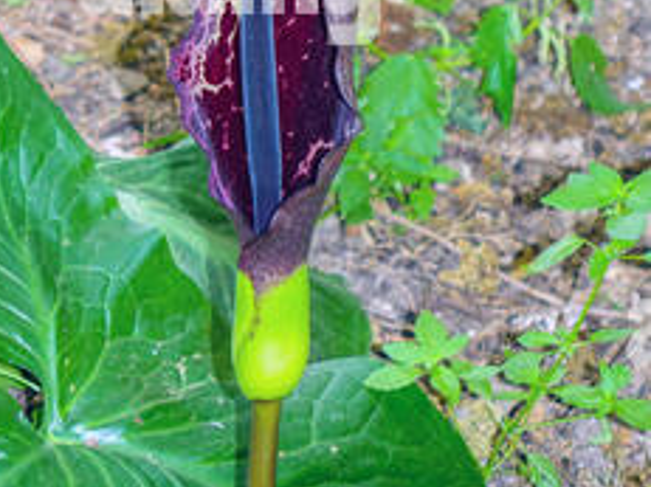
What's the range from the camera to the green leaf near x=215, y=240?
87.6 cm
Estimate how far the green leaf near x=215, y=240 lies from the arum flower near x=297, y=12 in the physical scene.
18.9 cm
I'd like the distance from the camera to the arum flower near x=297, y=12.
71.1 cm
